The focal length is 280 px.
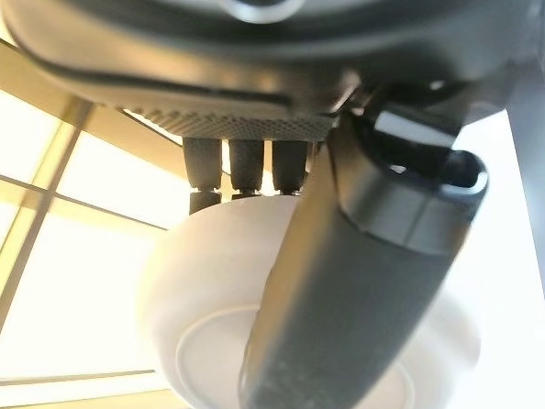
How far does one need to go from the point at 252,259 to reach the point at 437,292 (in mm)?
54

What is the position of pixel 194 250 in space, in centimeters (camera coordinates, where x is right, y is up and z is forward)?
(-3.0, -1.8, 10.7)

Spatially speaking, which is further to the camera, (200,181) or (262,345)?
(200,181)

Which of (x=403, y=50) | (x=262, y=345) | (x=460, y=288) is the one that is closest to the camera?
(x=403, y=50)

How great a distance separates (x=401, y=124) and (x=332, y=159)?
15 mm

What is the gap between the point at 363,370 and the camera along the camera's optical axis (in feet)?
0.220

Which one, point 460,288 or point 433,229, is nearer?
point 433,229

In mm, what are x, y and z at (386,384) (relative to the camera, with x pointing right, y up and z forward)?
(45, -70, 105)

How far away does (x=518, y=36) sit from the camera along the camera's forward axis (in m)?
0.044

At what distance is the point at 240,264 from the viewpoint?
9.5 centimetres

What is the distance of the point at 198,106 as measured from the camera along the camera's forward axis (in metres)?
0.068

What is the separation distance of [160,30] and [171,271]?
0.087m

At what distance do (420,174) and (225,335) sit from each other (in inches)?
3.39

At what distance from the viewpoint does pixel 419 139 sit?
55mm

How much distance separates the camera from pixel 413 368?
102 millimetres

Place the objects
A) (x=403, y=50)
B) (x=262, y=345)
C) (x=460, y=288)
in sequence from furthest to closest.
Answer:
(x=460, y=288) → (x=262, y=345) → (x=403, y=50)

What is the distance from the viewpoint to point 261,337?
0.259 feet

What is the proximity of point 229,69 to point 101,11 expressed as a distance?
20mm

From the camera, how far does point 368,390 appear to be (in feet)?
0.239

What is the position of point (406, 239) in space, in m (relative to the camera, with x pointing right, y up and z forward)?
(0.025, -0.007, 0.051)

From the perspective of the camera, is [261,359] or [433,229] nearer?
[433,229]

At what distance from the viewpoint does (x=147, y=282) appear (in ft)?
0.397

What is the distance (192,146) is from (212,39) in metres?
0.070
